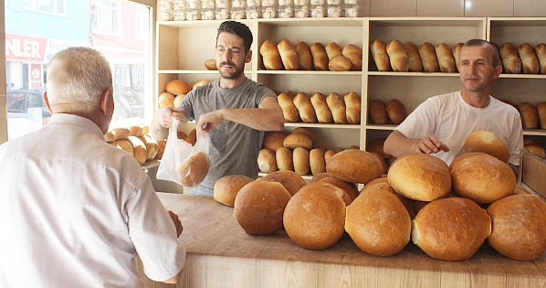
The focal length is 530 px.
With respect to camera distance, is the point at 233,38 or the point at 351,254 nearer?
the point at 351,254

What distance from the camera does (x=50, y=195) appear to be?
1.10m

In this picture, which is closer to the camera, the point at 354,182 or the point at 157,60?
the point at 354,182

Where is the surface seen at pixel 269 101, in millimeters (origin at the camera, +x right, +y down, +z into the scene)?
(-15, -196, 2502)

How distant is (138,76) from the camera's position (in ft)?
14.0

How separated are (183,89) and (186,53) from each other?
1.36ft

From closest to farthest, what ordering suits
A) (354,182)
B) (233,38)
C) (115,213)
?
(115,213) → (354,182) → (233,38)

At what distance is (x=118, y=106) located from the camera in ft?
13.1

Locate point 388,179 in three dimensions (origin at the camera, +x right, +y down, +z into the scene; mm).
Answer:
(308, 95, 1421)

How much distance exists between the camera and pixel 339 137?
4083mm

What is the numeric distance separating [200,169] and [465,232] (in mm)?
1095

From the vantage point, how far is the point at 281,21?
381cm

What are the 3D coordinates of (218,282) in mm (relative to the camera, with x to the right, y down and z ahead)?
(-137, 349, 1353)

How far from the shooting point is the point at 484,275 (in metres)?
1.21

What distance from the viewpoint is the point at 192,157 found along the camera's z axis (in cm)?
207

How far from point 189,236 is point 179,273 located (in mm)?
311

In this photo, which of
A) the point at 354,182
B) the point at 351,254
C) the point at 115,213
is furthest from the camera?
the point at 354,182

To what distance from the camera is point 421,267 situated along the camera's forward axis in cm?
125

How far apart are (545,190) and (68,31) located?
9.41 feet

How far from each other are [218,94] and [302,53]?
4.45ft

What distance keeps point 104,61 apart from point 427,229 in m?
0.84

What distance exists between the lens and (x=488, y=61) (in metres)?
2.45

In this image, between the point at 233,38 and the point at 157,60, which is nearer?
the point at 233,38
